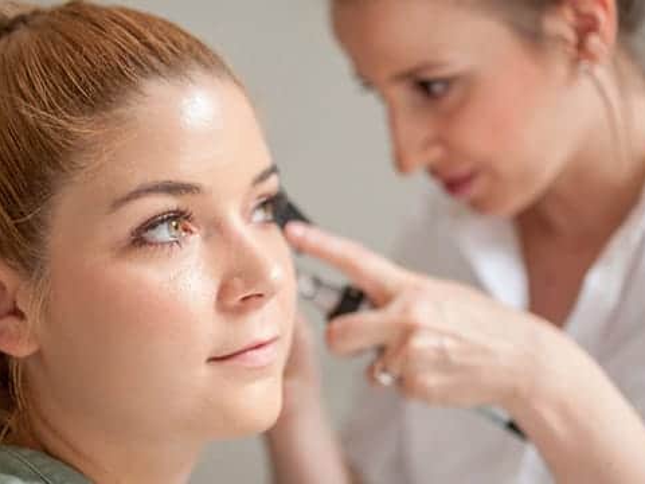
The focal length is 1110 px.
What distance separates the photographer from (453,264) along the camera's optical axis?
124 centimetres

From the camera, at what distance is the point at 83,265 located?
702mm

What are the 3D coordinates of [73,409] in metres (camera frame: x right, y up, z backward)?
(-0.17, -0.11, -0.76)

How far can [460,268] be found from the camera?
1228mm

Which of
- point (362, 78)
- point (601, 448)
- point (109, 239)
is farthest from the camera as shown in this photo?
point (362, 78)

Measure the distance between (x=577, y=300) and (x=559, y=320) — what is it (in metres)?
0.04

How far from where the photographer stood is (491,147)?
102 centimetres

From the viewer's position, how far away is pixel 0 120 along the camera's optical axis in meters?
0.71

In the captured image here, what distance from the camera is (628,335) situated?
1.06 metres

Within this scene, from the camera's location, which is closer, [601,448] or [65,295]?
[65,295]

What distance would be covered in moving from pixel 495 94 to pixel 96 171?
0.43 m

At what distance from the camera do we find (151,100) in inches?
28.1

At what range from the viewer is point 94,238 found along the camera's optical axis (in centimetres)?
70

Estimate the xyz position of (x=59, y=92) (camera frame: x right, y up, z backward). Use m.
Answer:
(-0.17, 0.09, -0.71)

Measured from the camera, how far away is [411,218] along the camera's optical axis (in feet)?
4.43

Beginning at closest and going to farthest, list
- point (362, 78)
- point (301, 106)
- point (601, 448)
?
point (601, 448) → point (362, 78) → point (301, 106)

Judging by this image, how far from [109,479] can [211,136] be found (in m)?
0.25

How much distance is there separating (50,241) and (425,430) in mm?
576

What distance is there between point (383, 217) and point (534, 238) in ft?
0.70

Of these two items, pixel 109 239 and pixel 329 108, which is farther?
pixel 329 108

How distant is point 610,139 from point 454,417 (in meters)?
0.33

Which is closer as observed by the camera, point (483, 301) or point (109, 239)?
point (109, 239)

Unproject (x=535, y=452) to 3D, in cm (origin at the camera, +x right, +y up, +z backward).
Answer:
(20, -20, -106)
